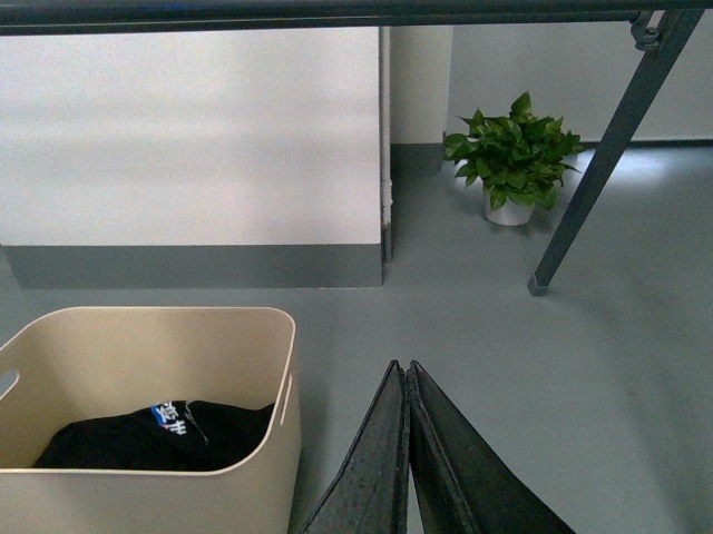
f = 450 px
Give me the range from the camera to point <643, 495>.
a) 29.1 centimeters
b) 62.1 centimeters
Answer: b
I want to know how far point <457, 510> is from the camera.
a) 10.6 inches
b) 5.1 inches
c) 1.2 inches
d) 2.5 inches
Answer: d
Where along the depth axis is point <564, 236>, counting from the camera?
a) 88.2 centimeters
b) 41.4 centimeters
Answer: a
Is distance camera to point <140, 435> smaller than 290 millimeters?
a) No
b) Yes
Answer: a
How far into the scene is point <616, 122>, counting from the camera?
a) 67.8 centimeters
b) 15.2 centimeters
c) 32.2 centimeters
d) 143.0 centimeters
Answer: a
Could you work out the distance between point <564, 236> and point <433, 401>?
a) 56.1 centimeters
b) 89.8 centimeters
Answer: b
